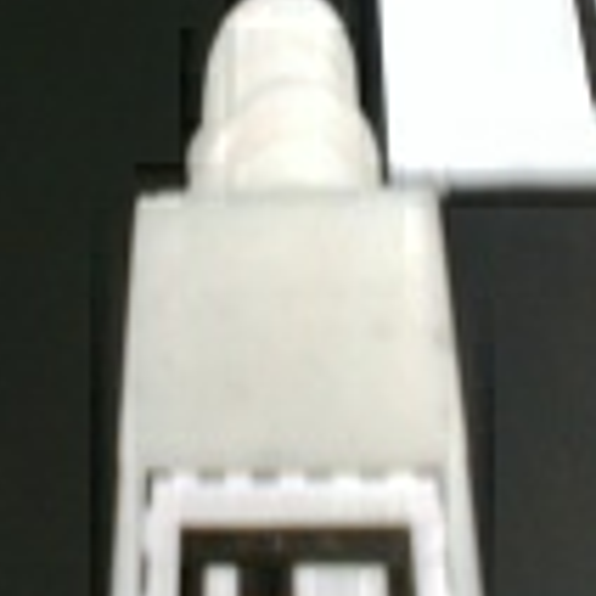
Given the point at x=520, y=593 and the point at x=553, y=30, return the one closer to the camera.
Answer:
the point at x=520, y=593
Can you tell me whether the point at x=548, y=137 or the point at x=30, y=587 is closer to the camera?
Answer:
the point at x=30, y=587
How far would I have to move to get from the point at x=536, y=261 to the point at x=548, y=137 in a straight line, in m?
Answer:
0.022m
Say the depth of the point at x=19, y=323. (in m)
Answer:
0.206m
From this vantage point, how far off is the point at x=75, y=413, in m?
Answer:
0.198m
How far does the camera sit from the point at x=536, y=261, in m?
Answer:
0.212m
